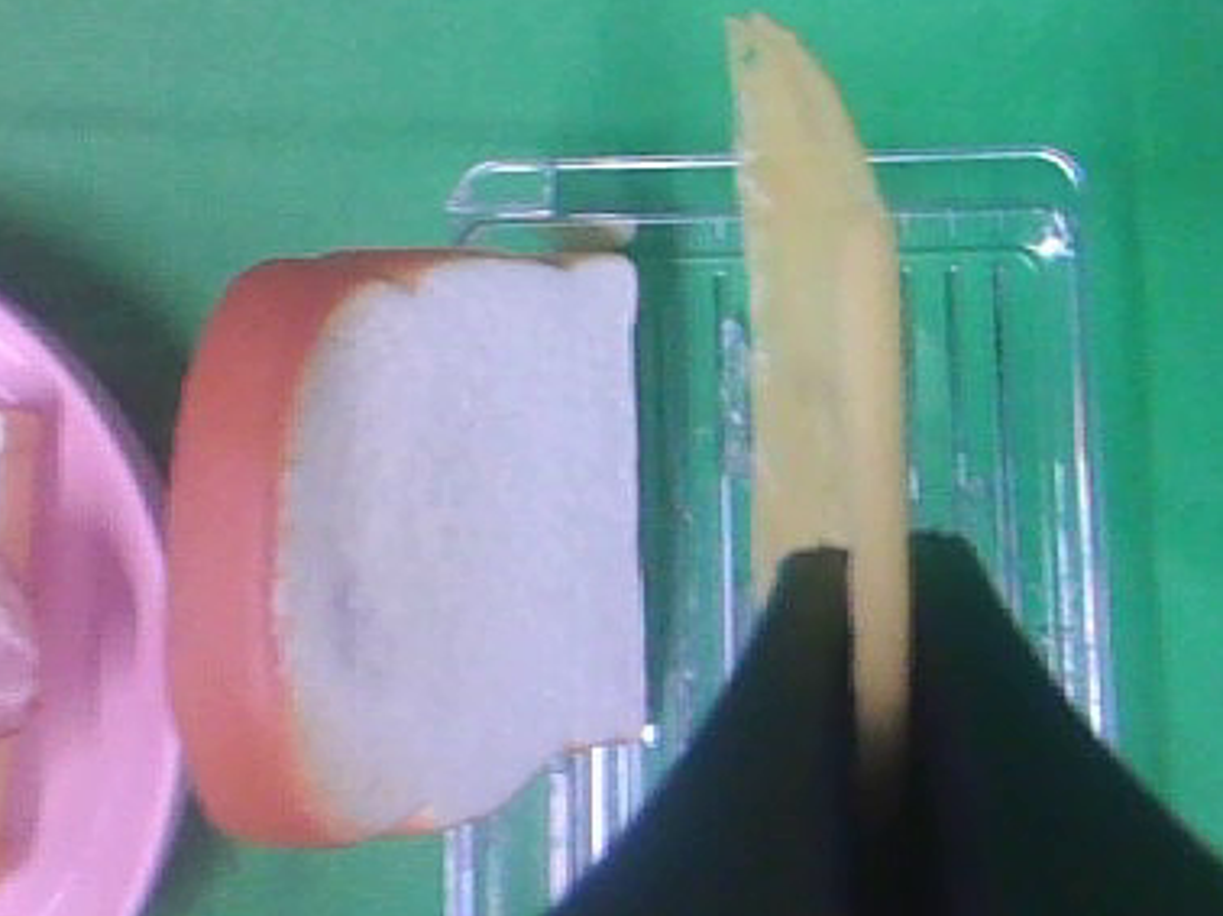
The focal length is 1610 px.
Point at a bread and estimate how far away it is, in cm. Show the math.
Pixel: (406, 445)
Endpoints: (397, 250), (410, 829)
Apparent size = √((410 − 397)² + (829 − 250)²) = 579 px
Actual size ≈ 9.6 cm
Distance from the camera = focal length × actual size / apparent size = 1610 × 9.6 / 579 = 26.7 cm
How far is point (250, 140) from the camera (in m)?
0.39
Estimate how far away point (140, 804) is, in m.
0.36
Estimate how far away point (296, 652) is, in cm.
24.3
